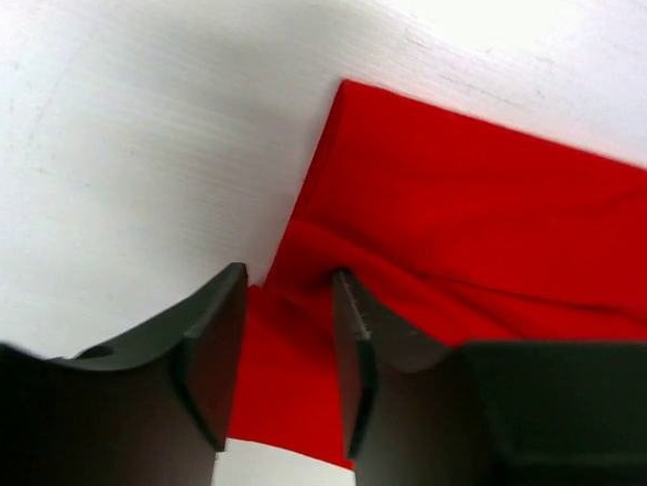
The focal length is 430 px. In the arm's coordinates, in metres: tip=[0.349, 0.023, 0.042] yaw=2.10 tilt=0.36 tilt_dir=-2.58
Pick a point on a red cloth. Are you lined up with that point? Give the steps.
Red cloth: pixel (489, 231)
Where the gripper would land: (291, 233)
Gap right in the picture ~ 0.079 m
Gap up in the picture ~ 0.001 m
Picture right, in the arm's axes = (cos(yaw), sin(yaw)) = (cos(2.10), sin(2.10)) = (-0.505, 0.863)
Picture up, in the arm's axes = (-sin(yaw), cos(yaw)) = (-0.863, -0.505)
Move = gap right * picture right + gap up * picture up = 0.079 * (-0.505, 0.863) + 0.001 * (-0.863, -0.505) = (-0.041, 0.068) m
Target = tip + move = (0.349, 0.023) + (-0.041, 0.068) = (0.308, 0.091) m
Distance to move = sqrt((-0.041)**2 + 0.068**2) = 0.079 m
Lined up (within 0.02 m)? 0.079 >= 0.02, so no
